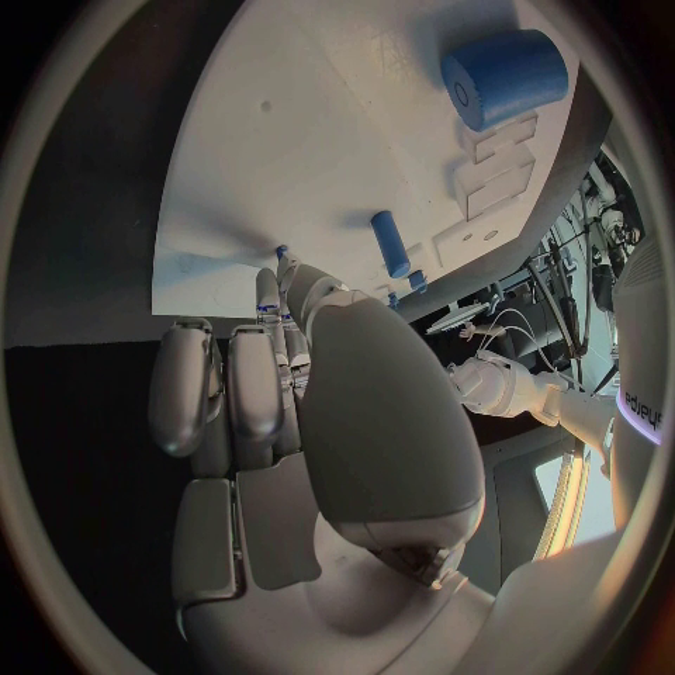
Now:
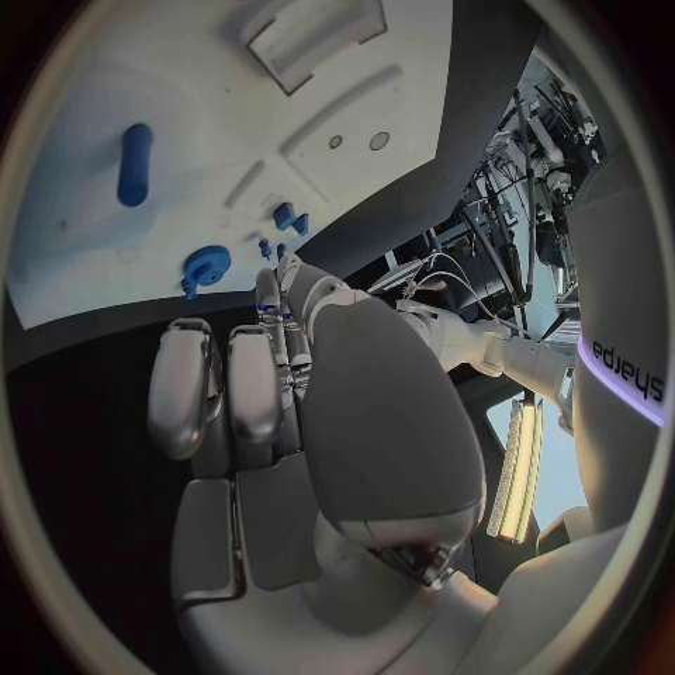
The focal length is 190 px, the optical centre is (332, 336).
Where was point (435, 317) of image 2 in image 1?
[508, 367]
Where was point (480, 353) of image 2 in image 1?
[540, 403]
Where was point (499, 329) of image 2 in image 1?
[559, 382]
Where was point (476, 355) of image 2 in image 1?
[537, 404]
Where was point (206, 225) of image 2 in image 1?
[362, 276]
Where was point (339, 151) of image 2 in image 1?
[467, 241]
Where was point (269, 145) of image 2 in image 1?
[428, 234]
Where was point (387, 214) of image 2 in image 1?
[472, 273]
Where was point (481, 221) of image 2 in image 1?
[542, 268]
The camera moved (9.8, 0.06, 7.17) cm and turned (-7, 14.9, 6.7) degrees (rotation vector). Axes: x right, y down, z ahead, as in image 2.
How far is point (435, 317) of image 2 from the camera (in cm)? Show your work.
In image 1: (508, 367)
Lens distortion: too large to triangulate
Depth by eye ≈ 32.4 cm
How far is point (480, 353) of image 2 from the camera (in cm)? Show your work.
In image 1: (540, 403)
Lens distortion: too large to triangulate
Depth by eye ≈ 37.1 cm
